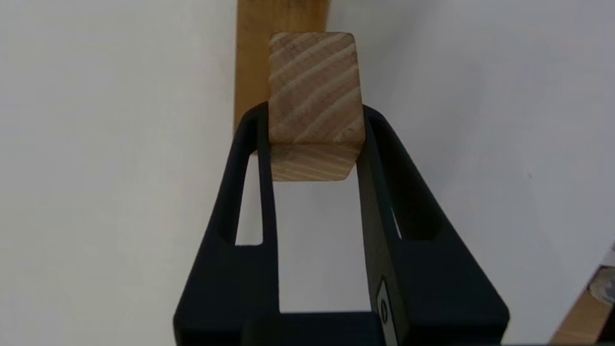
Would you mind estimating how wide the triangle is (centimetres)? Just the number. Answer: 2.5
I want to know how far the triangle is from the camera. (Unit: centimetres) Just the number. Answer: 10.9
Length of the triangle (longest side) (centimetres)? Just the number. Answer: 4.5
